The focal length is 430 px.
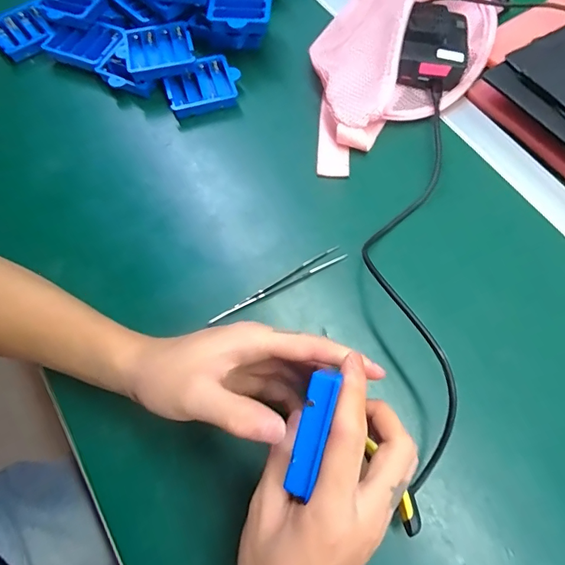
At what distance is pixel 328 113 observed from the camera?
437mm

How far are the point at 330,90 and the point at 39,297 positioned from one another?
1.055 ft

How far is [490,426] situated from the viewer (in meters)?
0.344

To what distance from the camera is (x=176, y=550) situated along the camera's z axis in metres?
0.301

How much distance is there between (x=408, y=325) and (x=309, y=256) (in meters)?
0.104

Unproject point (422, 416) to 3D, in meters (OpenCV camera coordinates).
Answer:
(0.110, 0.106, 0.341)

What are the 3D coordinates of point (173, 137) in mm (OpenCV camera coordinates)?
(-112, -149, 445)

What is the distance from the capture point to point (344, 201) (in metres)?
0.408

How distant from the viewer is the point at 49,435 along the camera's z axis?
59.0 cm

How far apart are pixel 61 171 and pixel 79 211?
56mm

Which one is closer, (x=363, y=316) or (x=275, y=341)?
(x=275, y=341)

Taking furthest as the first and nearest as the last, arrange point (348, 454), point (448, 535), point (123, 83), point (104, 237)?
point (123, 83) > point (104, 237) > point (448, 535) > point (348, 454)

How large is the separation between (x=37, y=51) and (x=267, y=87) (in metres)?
0.254

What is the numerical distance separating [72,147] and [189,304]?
0.744 feet

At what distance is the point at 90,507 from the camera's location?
0.414 metres

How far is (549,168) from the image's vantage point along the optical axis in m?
0.437

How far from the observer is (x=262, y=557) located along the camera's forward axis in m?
0.224

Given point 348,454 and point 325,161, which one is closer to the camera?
point 348,454

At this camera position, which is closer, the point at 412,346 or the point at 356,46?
the point at 412,346

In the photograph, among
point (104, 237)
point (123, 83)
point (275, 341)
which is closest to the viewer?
point (275, 341)

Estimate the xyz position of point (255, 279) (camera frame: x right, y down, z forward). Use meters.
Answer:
(-0.024, -0.003, 0.370)

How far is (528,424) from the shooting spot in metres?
0.348

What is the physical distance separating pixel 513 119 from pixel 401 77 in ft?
0.399
